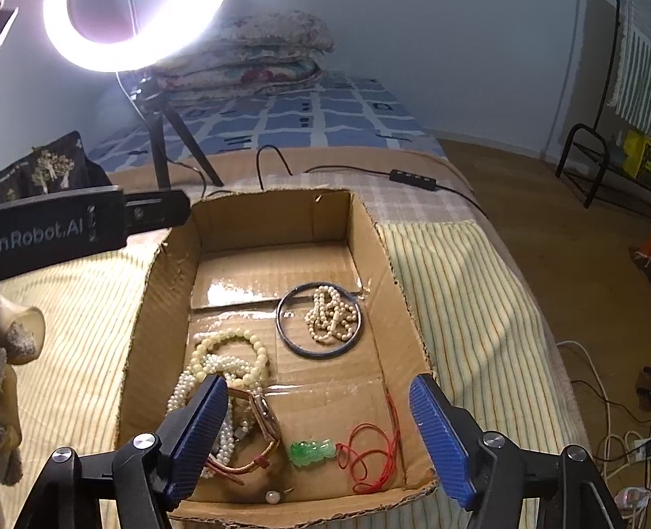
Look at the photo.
(1) Between the point at column 132, row 148 and the open cardboard box at pixel column 269, row 213, what's closest to the camera?
a: the point at column 132, row 148
b: the open cardboard box at pixel column 269, row 213
Solution: b
(2) Depth of the loose pearl at pixel column 274, row 496 from the viewer?
a: 14.6cm
b: 31.1cm
c: 3.2cm
d: 6.9cm
Solution: a
(3) What depth would a depth sensor at the camera report for the green jade pendant at pixel column 307, row 453?
a: 6.6cm
b: 16.8cm
c: 10.5cm
Solution: b
(4) I want the one farther from the camera, the red-strap watch at pixel column 264, row 415 or the point at column 315, row 129.
a: the point at column 315, row 129
b: the red-strap watch at pixel column 264, row 415
Solution: a
(5) If I'm looking through this camera, how far away is the point at column 155, row 479?
a: 8.4cm
b: 5.7cm
Solution: b
(6) Estimate the distance from the camera to the point at column 180, row 284.
a: 14.9cm
b: 25.4cm
Solution: b
(7) Taking the point at column 188, row 250 as the reference, how far behind it is the point at column 420, row 57 in depth?
a: 45.6cm
b: 67.6cm
c: 100.0cm
d: 30.8cm
Solution: c
(8) I need the actual distance from the point at column 315, row 129 to the green jade pendant at pixel column 307, row 453, not the on-screen one.
a: 66.0cm
b: 129.9cm
c: 33.6cm
d: 17.1cm
Solution: a
